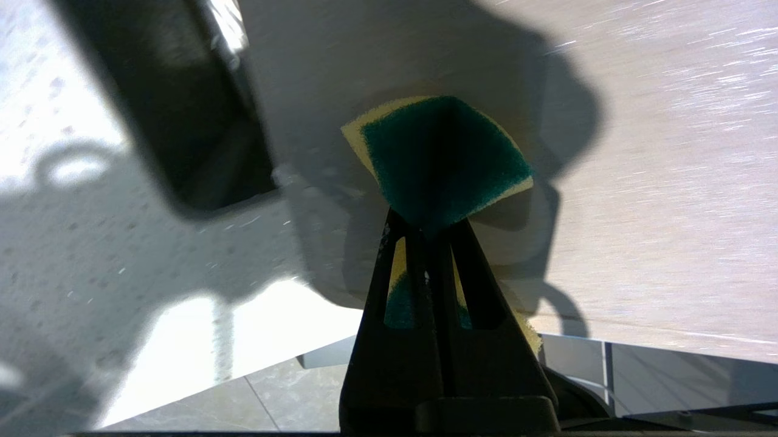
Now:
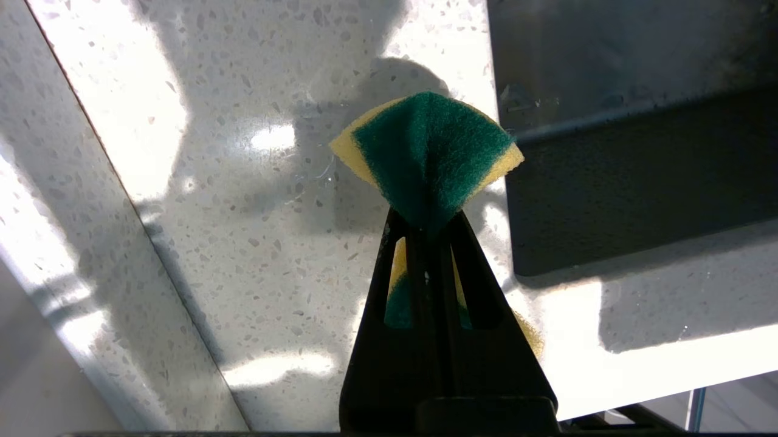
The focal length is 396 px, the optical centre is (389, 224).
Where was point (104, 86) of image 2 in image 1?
out of view
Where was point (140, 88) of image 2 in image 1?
out of view
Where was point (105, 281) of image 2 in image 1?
out of view
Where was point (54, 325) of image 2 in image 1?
out of view
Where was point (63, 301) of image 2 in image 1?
out of view
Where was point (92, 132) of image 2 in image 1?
out of view
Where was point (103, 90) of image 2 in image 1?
out of view
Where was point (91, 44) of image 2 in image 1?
out of view
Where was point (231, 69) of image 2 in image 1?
out of view
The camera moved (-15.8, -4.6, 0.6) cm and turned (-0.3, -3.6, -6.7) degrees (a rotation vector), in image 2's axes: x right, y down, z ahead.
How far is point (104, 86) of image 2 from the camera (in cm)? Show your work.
Same point in image 1: out of view, so can't triangulate
Depth by eye: about 15.0 cm
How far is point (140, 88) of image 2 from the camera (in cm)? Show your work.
Same point in image 1: out of view, so can't triangulate
Depth by eye: about 15.1 cm
